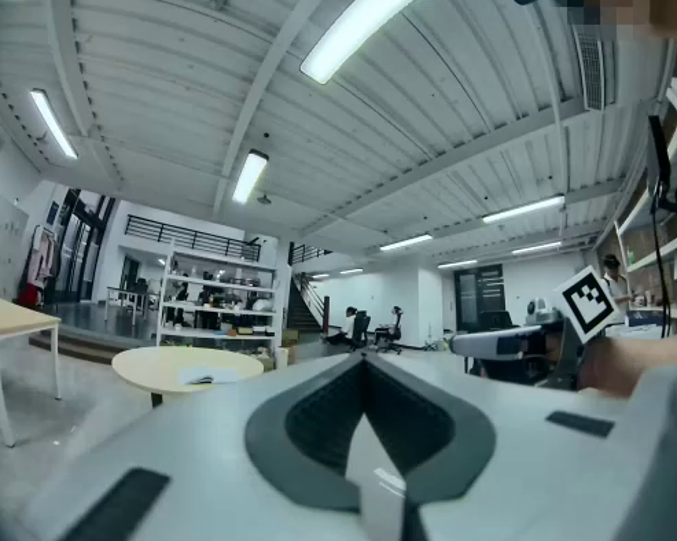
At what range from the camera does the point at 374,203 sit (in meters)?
2.89

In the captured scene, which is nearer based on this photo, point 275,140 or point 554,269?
point 275,140

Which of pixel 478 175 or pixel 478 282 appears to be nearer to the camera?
pixel 478 175

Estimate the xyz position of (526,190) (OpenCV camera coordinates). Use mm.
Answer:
(2841, -1191, 2249)

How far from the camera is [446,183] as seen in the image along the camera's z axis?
2.49 metres

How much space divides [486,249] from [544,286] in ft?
7.45

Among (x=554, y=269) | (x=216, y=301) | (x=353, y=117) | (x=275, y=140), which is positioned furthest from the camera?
(x=554, y=269)

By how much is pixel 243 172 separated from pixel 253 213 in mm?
2019

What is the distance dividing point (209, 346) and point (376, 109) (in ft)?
15.23

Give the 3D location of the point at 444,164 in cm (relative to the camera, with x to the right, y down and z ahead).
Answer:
(116.3, -118.8, 194.2)

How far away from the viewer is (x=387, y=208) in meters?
3.40

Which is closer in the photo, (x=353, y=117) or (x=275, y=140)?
(x=353, y=117)

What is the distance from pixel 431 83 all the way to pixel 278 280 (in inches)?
155.84

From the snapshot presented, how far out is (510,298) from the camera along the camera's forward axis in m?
5.04

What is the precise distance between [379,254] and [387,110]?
13.989 ft

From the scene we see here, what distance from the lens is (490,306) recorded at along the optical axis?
17.729 feet

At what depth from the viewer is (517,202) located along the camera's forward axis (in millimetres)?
2632

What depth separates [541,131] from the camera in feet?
3.58

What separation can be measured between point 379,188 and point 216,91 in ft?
7.41

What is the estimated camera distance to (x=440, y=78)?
43.70 inches

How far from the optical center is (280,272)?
4259 millimetres

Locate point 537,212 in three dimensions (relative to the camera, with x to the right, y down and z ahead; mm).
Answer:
(3715, -1042, 2754)

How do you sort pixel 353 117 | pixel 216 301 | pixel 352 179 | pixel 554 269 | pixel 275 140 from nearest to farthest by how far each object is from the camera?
pixel 353 117 < pixel 275 140 < pixel 352 179 < pixel 216 301 < pixel 554 269
